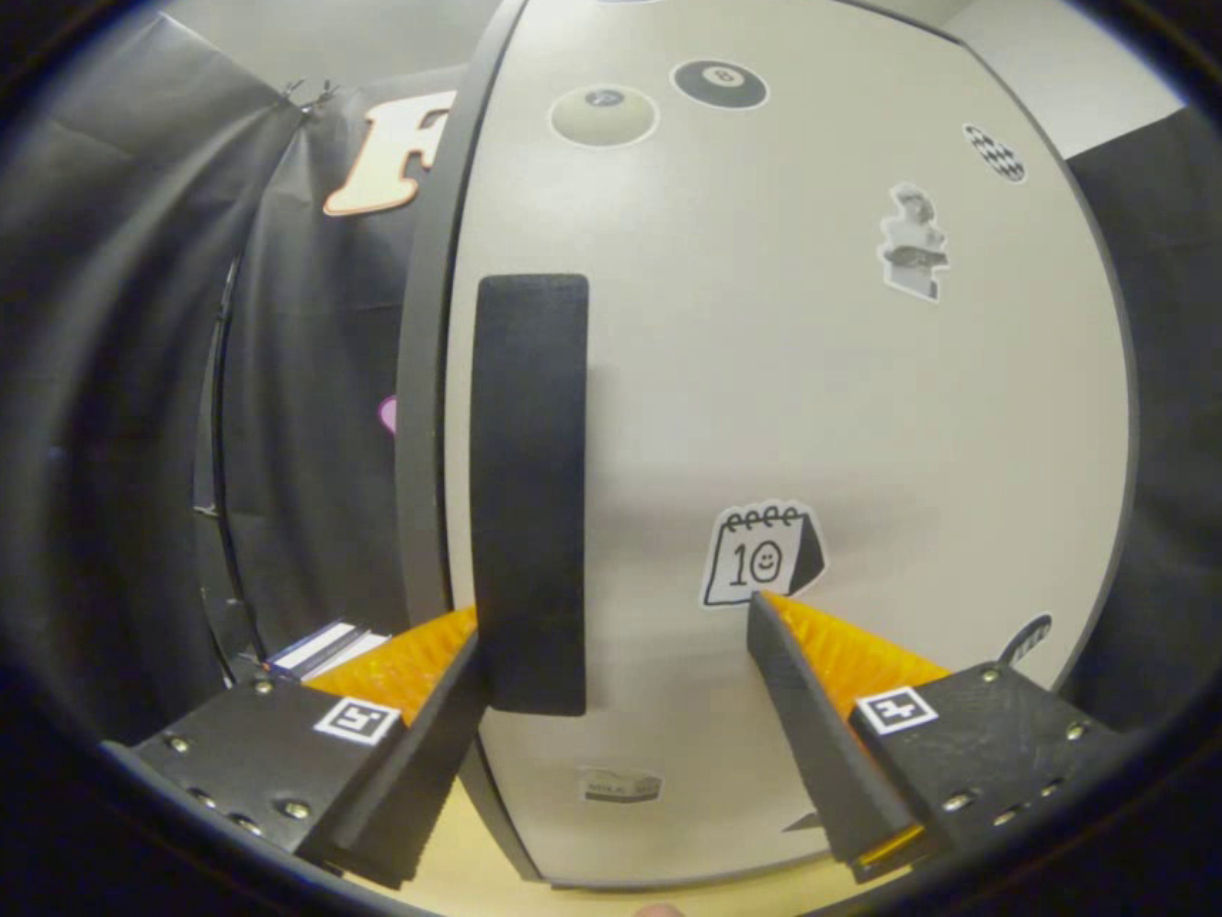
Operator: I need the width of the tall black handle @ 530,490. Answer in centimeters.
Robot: 2.9 cm
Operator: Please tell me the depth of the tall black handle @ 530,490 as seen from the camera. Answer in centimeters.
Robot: 11.4 cm
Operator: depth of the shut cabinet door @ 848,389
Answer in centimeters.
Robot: 15.6 cm
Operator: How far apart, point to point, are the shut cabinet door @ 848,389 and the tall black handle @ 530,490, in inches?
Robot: 4.6 in
